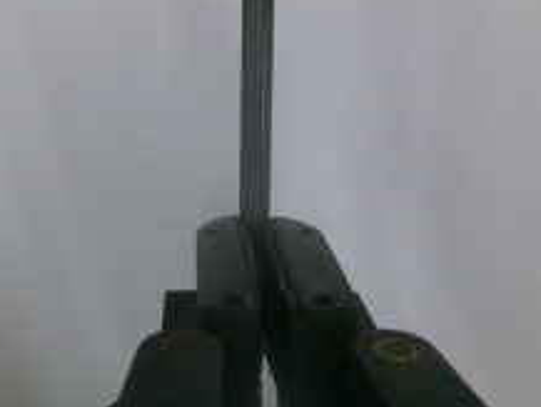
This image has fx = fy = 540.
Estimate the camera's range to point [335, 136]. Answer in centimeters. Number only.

17

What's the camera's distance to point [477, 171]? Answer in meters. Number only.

0.17

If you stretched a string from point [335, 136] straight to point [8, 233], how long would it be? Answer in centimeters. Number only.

11

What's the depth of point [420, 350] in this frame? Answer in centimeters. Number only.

7

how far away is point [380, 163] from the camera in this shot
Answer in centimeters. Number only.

17

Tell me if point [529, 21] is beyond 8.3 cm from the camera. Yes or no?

yes

